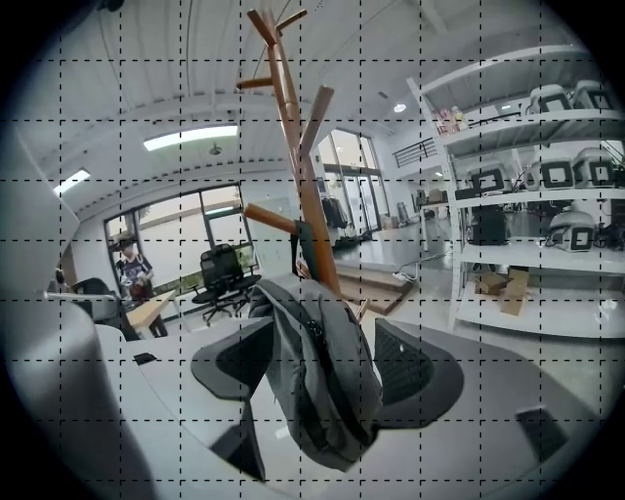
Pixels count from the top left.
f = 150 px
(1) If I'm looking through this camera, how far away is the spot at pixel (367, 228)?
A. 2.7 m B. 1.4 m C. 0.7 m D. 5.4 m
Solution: D.
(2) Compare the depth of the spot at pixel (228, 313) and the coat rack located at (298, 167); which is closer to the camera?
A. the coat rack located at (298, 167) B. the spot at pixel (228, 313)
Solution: A.
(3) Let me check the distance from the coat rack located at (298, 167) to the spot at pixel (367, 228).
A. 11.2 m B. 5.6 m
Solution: B.
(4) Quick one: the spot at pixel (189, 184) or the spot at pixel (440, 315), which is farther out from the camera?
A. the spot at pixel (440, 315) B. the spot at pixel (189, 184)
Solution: B.
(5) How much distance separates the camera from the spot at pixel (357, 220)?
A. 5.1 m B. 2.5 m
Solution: A.
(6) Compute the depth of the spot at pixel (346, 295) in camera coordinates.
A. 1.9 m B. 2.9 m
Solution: A.
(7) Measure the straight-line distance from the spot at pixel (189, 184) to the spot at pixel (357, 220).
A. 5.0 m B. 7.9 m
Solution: A.
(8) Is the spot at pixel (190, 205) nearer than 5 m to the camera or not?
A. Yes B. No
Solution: A.
